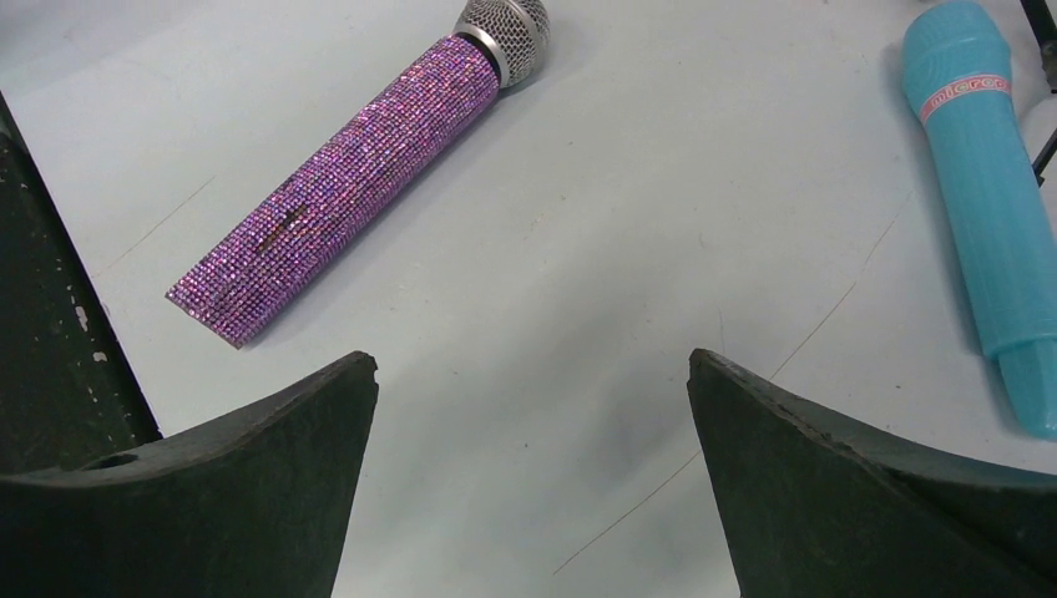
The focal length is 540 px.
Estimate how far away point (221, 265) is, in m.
0.215
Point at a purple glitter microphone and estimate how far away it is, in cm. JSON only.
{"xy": [337, 187], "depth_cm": 23.5}
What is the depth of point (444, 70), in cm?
26.2
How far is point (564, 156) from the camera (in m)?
0.290
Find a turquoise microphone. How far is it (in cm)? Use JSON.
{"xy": [991, 224], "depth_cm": 23.8}
